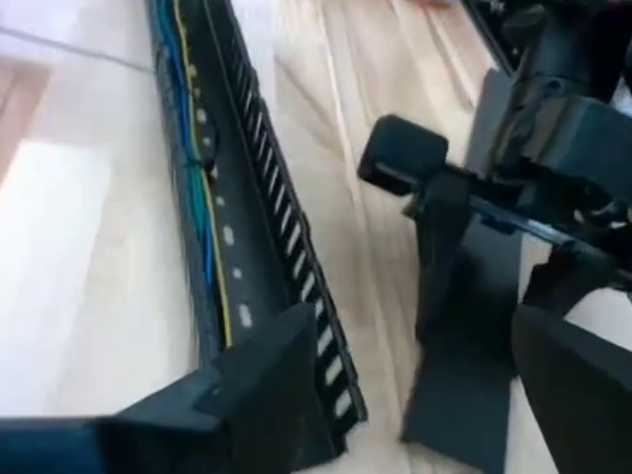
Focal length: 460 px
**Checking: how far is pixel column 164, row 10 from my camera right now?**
The camera is 375 mm from pixel column 164, row 10.

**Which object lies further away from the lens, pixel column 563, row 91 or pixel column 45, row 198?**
Pixel column 45, row 198, it's more distant.

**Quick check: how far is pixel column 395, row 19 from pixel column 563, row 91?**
About 339 mm apart.

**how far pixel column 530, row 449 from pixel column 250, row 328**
I'd say 155 mm.

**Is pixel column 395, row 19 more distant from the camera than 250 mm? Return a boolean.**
True

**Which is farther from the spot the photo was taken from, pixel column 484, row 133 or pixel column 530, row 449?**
Farther: pixel column 484, row 133

